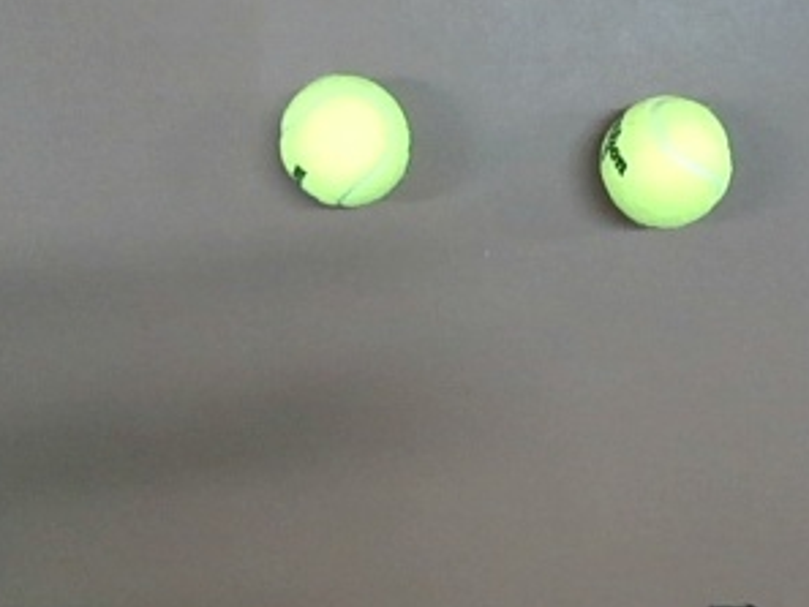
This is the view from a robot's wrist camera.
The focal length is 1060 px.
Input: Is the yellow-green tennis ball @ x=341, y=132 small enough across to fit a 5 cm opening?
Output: No
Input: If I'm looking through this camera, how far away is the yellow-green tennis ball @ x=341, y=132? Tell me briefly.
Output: Looks like 52.0 cm.
